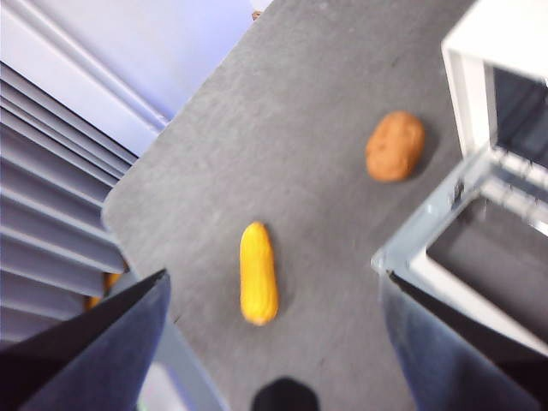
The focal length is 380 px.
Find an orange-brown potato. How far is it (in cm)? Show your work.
Location: (395, 145)
Opposite edges: (378, 180), (411, 115)
Size in pixels = sqrt((411 - 378)^2 + (180 - 115)^2) = 73 px
Physical size: about 8.7 cm
Distance from the camera = focal length * physical size / size in pixels = 380 * 8.7 / 73 = 45.3 cm
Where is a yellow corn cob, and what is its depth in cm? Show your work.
Location: (258, 277)
Opposite edges: (257, 222), (259, 324)
Size in pixels = sqrt((259 - 257)^2 + (324 - 222)^2) = 102 px
Physical size: about 13.4 cm
Distance from the camera = focal length * physical size / size in pixels = 380 * 13.4 / 102 = 49.9 cm
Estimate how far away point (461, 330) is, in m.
0.093
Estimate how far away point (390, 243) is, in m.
0.406
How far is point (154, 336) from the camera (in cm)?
12.2
